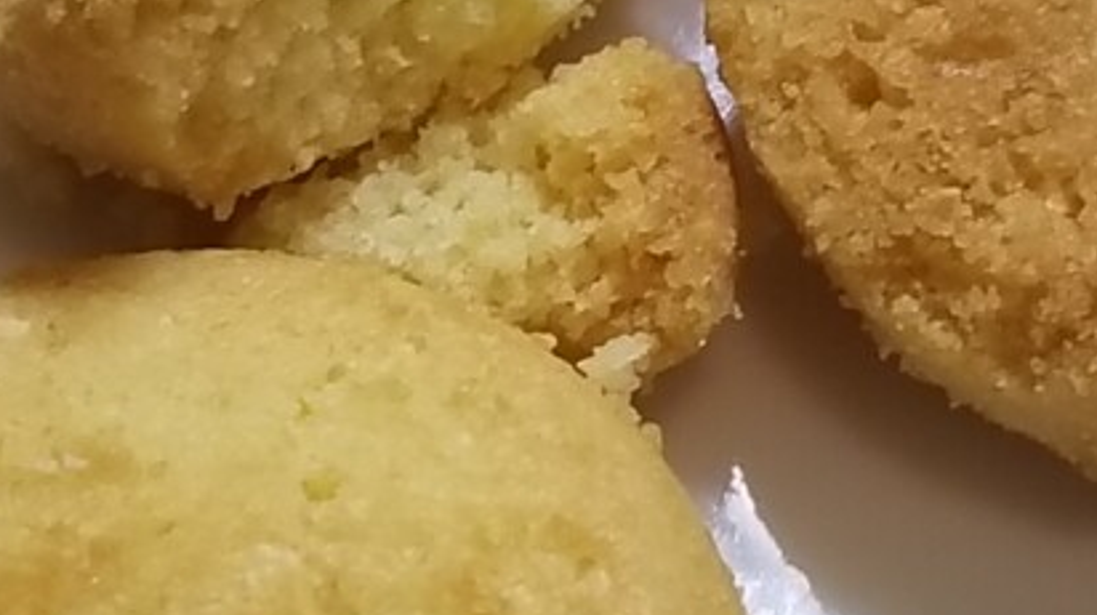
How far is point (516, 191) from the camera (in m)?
0.091
